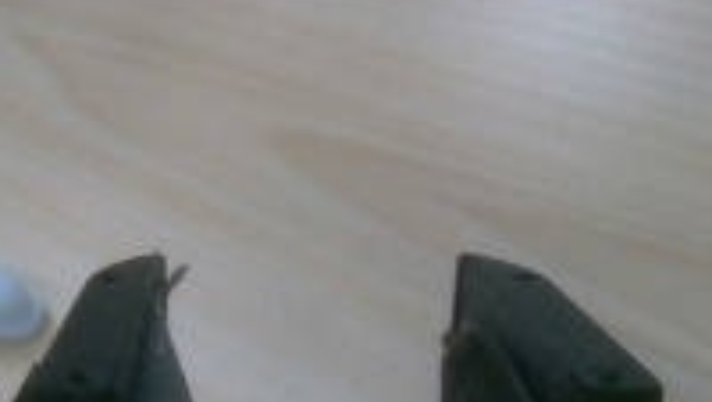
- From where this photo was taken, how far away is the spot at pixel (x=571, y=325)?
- The range from the camera to the spot at pixel (x=571, y=325) is 8.4 cm.
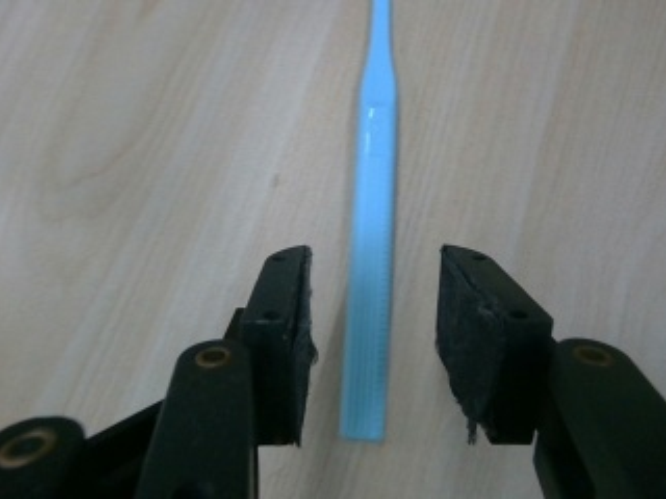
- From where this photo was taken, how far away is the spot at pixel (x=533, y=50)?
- The range from the camera to the spot at pixel (x=533, y=50) is 16.0 cm.
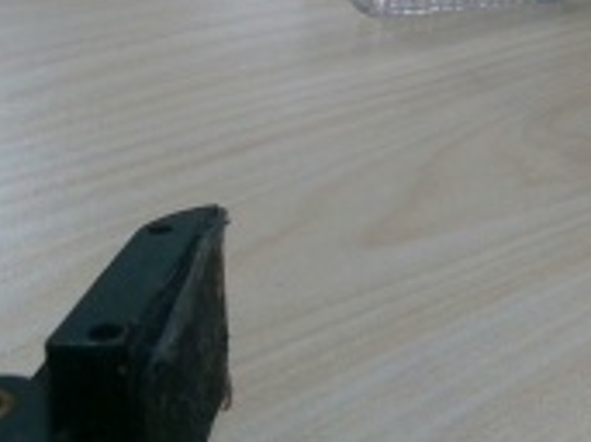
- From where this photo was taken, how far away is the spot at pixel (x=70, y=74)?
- The range from the camera to the spot at pixel (x=70, y=74) is 24.5 cm.
